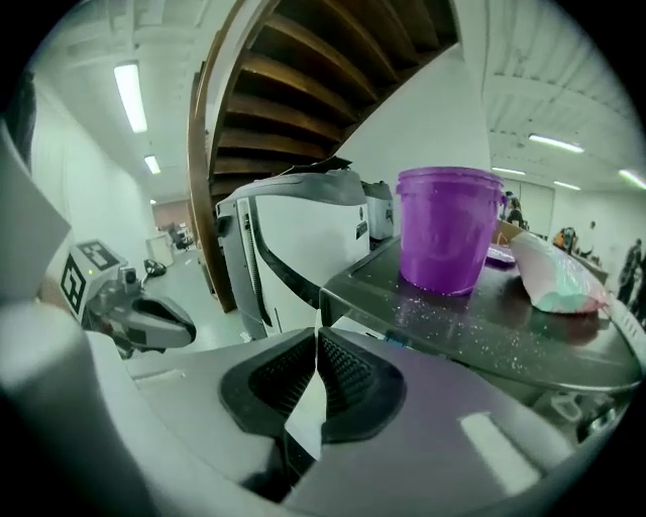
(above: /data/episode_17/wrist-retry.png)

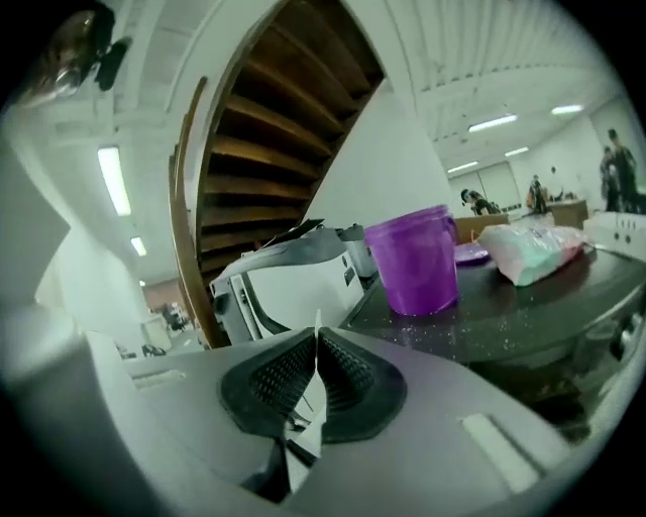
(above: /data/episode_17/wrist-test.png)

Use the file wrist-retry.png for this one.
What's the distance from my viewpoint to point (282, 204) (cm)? around 43 cm
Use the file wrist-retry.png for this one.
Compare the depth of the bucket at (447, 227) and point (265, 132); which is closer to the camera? the bucket at (447, 227)
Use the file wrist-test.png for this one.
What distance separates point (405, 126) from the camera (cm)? around 111 cm
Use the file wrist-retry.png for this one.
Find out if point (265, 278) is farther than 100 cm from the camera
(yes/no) no
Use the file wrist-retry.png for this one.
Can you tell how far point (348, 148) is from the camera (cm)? around 139 cm
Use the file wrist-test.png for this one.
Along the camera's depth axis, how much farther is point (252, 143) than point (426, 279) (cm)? around 72 cm
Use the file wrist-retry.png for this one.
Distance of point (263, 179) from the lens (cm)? around 52 cm
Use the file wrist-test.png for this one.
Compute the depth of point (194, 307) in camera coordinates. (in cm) around 100 cm
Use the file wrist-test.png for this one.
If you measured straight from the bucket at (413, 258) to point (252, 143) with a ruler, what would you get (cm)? around 128 cm
